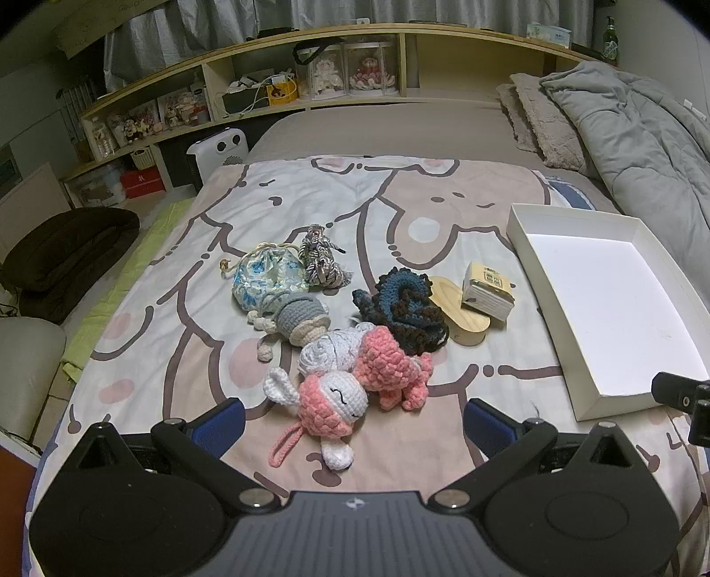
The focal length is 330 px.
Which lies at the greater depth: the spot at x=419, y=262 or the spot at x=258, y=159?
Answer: The spot at x=258, y=159 is more distant.
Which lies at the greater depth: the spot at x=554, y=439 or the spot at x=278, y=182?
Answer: The spot at x=278, y=182 is more distant.
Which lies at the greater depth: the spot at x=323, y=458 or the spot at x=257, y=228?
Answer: The spot at x=257, y=228 is more distant.
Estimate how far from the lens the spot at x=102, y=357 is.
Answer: I'd estimate 300 millimetres.
